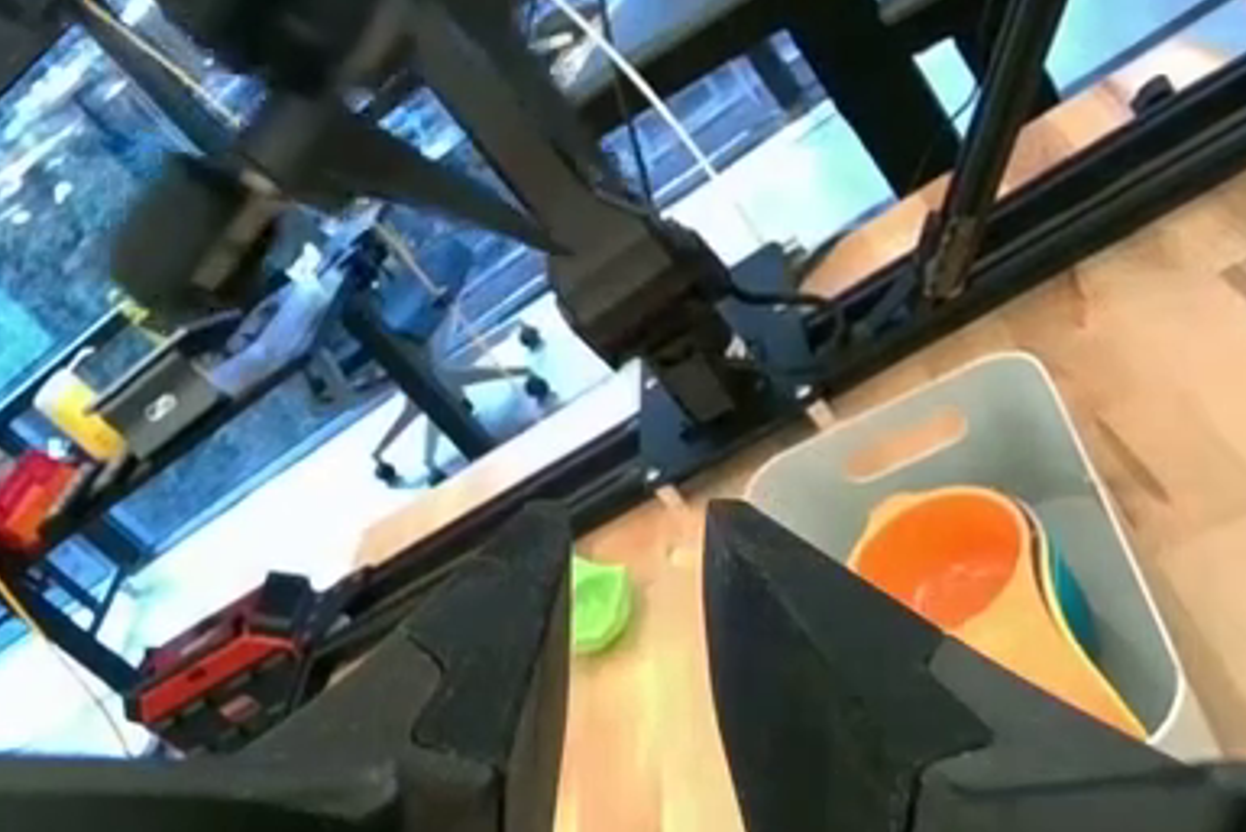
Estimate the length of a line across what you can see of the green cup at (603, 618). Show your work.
True size ≈ 5.3 cm
Opposite edges: (603, 561), (603, 652)
Size in pixels = 652 - 561 = 91 px
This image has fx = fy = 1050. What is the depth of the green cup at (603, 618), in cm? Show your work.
Depth = focal length × true size / size in pixels = 1050 × 5.3 / 91 = 61.2 cm
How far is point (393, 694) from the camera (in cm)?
6.5
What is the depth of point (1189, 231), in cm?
53.0
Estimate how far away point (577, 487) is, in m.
0.707
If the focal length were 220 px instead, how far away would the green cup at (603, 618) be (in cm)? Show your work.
Depth = focal length × true size / size in pixels = 220 × 5.3 / 91 = 12.8 cm
